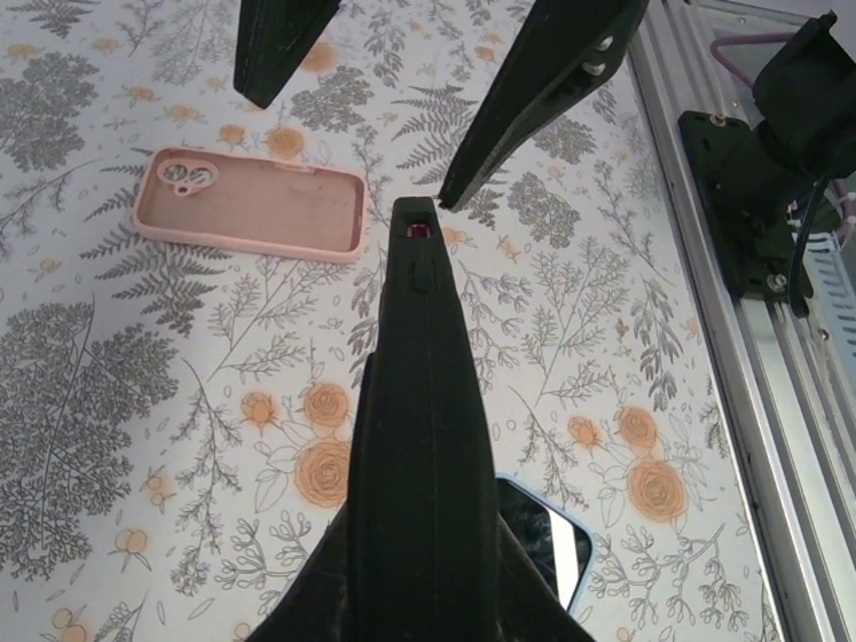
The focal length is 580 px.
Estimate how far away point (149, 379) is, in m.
0.335
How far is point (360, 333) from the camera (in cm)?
37.6
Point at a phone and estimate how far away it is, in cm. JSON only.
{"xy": [553, 538], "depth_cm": 32.2}
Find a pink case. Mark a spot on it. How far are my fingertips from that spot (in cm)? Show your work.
Where the fingertips would meet: pixel (418, 529), depth ~ 9.5 cm
Pink case: pixel (249, 203), depth ~ 40.3 cm
Ahead = object depth - fingertip depth = 40.3 - 9.5 = 30.8 cm
Right of the fingertips ~ -11.2 cm
Down from the fingertips ~ -11.5 cm
Straight-line distance = sqrt(ahead**2 + right**2 + down**2) = sqrt(30.8**2 + (-11.2)**2 + (-11.5)**2) = 34.7 cm
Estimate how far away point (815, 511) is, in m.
0.371
